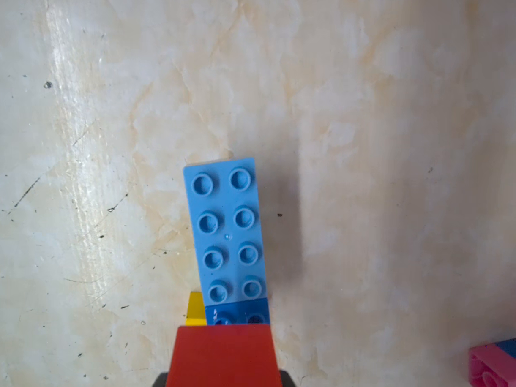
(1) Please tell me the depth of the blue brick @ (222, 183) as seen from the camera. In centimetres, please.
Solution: About 12.5 centimetres.
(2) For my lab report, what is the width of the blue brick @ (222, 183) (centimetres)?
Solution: About 3.1 centimetres.
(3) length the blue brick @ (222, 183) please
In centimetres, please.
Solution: About 6.3 centimetres.
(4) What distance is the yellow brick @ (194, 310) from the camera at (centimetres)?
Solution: About 18.1 centimetres.
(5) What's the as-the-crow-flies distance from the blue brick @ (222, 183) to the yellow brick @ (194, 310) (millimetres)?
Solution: About 90 millimetres.
